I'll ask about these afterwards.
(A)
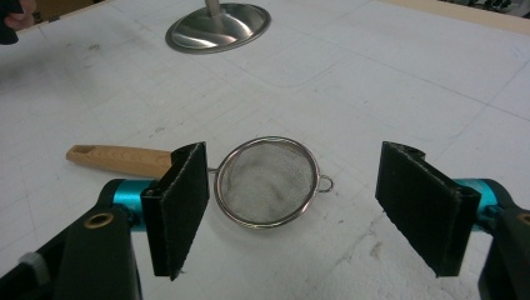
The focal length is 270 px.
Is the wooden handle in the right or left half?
Left.
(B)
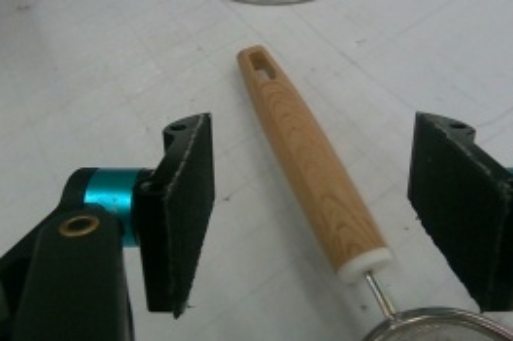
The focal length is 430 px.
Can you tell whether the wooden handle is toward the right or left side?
Right.
